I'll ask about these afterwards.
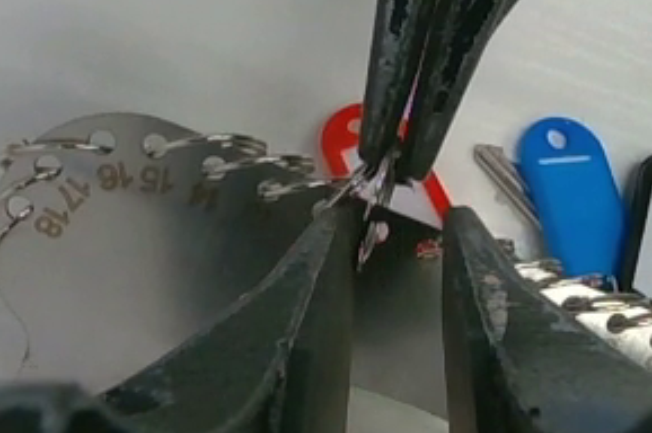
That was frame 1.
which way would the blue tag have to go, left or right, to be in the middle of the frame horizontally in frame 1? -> left
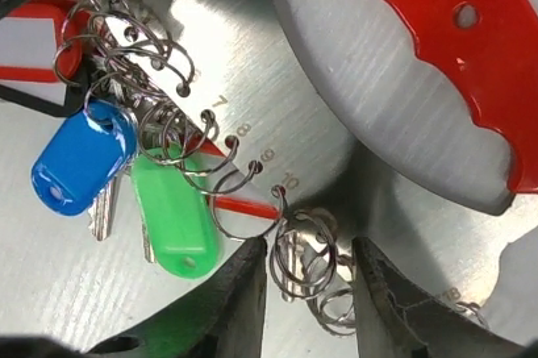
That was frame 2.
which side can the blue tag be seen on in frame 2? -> left
